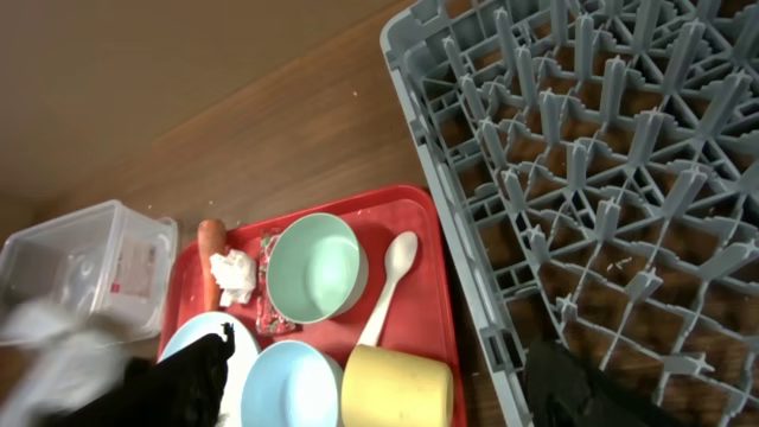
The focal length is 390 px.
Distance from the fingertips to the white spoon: 0.313m.
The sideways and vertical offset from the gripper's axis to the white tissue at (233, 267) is 0.179m left and 0.188m down.
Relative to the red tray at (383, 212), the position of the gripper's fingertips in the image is lower.
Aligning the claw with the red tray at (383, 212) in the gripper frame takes 0.006m right and 0.115m down.
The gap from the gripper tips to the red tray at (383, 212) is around 0.354m.
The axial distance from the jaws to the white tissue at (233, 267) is 0.330m.
